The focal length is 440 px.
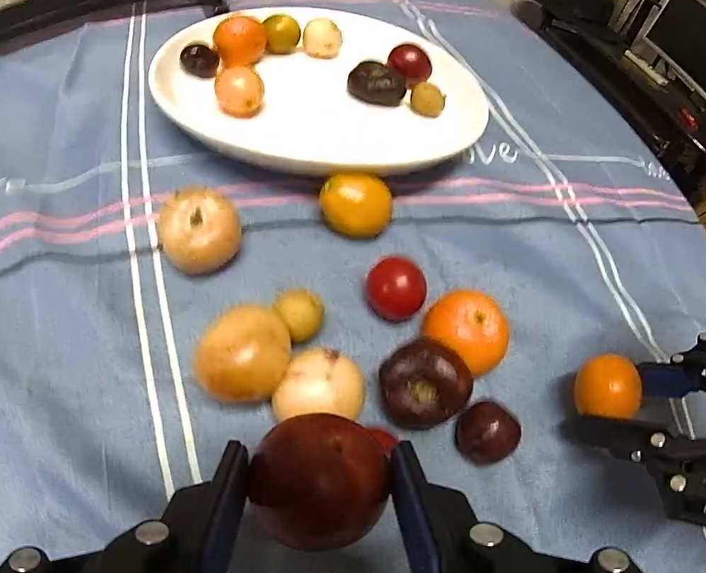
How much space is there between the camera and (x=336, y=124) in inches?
11.98

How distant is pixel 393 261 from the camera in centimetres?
22.2

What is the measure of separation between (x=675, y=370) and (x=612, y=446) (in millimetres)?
58

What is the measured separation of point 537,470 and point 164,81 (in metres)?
0.345

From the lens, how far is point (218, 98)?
0.274 m

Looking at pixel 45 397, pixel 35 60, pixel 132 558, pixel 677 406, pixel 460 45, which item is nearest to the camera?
pixel 132 558

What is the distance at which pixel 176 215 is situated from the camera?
21.0 cm

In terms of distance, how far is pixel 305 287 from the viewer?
23.3cm

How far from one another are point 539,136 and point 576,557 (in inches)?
13.22

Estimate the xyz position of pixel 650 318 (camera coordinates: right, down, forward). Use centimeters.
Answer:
(22.8, 1.7, 27.8)

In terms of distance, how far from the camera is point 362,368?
21.4 centimetres

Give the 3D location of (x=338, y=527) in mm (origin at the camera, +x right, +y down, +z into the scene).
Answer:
(-3, 62, 101)

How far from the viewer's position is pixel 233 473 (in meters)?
0.096

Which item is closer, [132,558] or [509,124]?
[132,558]

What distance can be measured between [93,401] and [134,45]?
358mm

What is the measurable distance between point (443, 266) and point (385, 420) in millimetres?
102

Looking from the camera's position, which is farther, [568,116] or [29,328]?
[568,116]

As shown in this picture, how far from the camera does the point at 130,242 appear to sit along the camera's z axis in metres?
0.225

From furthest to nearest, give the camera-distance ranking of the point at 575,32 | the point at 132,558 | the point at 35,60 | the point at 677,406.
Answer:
the point at 575,32 > the point at 35,60 > the point at 677,406 > the point at 132,558

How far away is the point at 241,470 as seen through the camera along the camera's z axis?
0.101 metres

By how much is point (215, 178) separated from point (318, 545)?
22.4 centimetres

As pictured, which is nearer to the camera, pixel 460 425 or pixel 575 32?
pixel 460 425

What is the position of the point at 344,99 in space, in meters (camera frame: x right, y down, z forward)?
(-0.005, -0.149, 0.325)
